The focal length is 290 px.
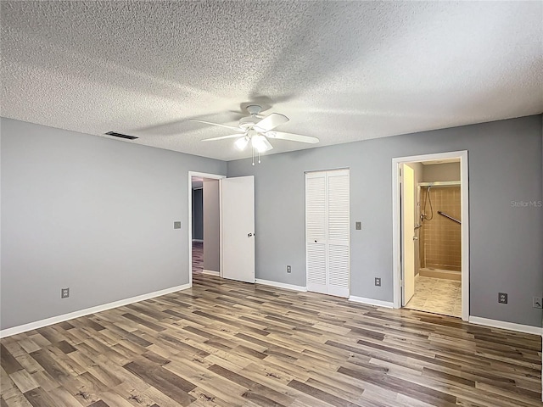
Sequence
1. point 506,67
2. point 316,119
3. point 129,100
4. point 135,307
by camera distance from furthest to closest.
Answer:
point 135,307 → point 316,119 → point 129,100 → point 506,67

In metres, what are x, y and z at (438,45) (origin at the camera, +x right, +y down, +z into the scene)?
(1.07, -1.02, 1.88)

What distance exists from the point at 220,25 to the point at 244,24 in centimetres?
14

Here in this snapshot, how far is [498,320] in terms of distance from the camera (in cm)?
347

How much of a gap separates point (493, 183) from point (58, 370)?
16.3ft

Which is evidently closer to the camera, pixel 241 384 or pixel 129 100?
pixel 241 384

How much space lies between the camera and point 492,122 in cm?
352

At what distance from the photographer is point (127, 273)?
4.47 metres

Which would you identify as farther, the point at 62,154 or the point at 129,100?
the point at 62,154

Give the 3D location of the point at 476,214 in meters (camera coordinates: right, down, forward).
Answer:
(2.54, 0.13, 3.61)

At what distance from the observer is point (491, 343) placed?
3039 mm

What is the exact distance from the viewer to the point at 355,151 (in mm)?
4559

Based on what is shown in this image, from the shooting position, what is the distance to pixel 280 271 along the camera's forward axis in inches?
214

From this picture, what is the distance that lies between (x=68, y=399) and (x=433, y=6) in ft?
11.6

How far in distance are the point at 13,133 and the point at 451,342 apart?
5.40 meters

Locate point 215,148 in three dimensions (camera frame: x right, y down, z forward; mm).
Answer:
(-965, -936, 4988)

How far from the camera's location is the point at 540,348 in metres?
2.91

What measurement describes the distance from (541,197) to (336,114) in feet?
8.16

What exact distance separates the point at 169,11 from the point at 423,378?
3.19 metres

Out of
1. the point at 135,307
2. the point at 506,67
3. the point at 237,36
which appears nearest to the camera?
the point at 237,36

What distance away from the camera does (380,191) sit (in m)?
4.33

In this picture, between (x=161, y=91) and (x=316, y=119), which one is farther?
(x=316, y=119)

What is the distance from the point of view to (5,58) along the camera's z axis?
6.63 ft
